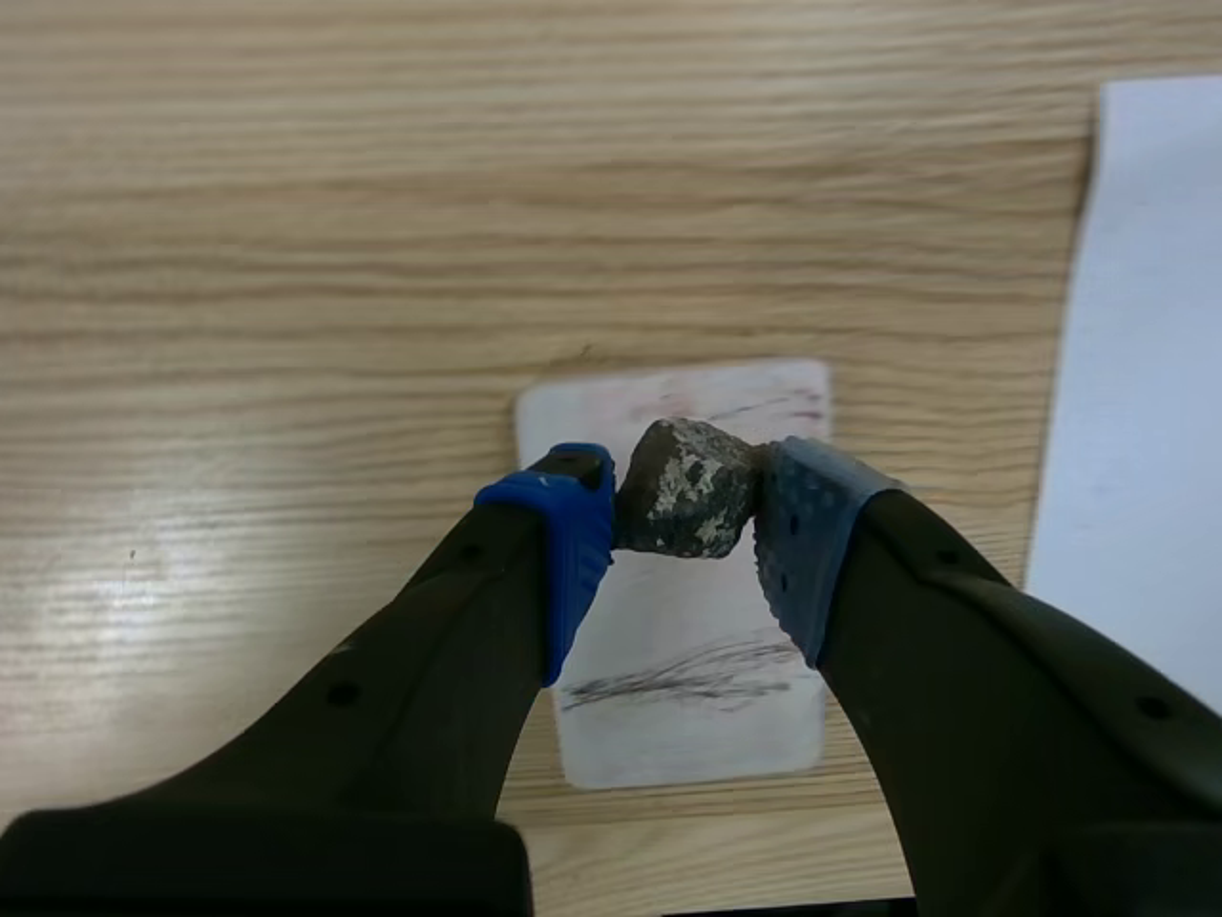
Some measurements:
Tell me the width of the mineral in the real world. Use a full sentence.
The real width of the mineral is roughly 22 mm.

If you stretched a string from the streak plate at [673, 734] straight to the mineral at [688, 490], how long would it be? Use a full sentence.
Between the streak plate and the mineral, the distance is 77 mm.

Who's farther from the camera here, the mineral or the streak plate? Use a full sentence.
When the mineral and the streak plate are compared by camera distance, the farther is the streak plate.

